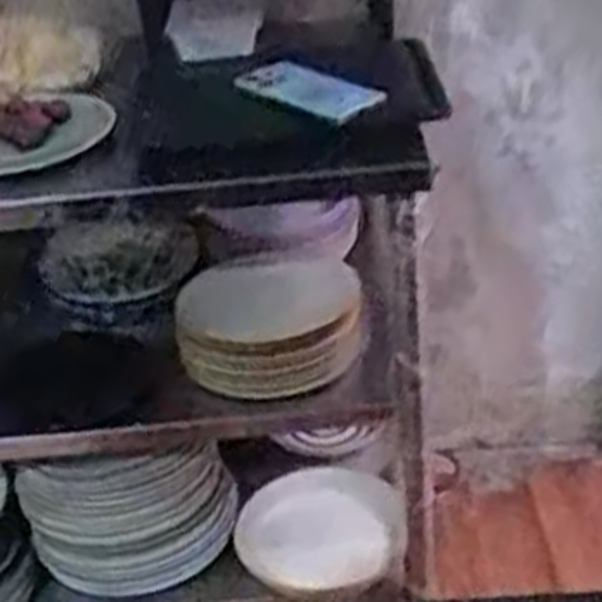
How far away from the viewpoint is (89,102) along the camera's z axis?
4.190 feet

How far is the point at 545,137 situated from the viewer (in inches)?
66.39

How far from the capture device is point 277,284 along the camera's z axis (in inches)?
57.74

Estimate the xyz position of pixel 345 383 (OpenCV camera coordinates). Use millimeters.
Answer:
(50, 94, 1373)

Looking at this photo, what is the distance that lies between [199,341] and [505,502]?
659 millimetres

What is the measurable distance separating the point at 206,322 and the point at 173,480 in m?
0.20

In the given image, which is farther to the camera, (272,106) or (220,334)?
(220,334)

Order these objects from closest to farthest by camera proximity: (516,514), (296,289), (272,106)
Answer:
(272,106) → (296,289) → (516,514)

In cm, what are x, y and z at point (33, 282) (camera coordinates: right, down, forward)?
(-35.2, -2.4, 157.1)

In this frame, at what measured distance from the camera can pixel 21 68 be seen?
1.32 m

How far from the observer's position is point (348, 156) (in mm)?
1203

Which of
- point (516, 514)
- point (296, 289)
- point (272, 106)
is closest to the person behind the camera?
point (272, 106)

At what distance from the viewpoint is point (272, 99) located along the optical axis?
124.8 centimetres

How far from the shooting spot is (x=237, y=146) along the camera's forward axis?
1294mm

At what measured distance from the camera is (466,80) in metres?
1.58

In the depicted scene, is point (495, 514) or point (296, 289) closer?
point (296, 289)

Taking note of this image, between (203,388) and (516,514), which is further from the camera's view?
(516,514)

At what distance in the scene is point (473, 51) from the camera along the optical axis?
1.52 meters

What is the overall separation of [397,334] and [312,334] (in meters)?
0.10

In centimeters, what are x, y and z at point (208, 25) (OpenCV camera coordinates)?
(-11.1, -33.2, 143.3)

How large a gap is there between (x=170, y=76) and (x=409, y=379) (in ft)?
1.40

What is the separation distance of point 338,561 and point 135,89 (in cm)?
64.4

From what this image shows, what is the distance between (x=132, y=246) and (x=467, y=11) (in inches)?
20.61
